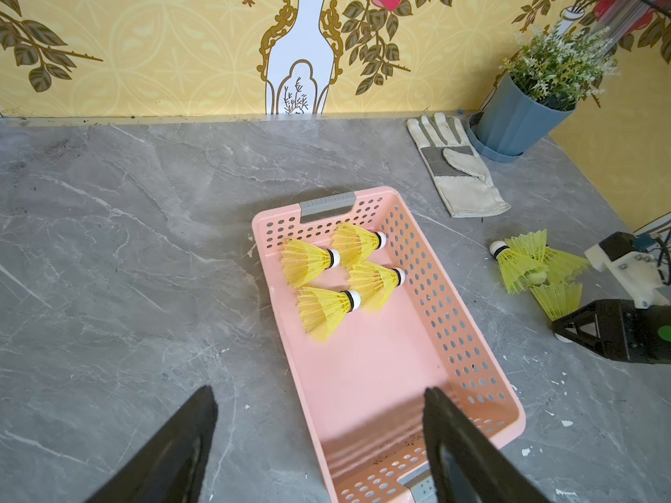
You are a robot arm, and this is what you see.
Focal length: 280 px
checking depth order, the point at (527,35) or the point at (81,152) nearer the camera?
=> the point at (81,152)
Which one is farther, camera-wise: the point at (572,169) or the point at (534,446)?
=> the point at (572,169)
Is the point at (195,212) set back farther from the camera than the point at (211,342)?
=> yes
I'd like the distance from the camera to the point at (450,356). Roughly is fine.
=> 377 mm
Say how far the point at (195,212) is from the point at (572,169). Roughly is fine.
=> 801 mm
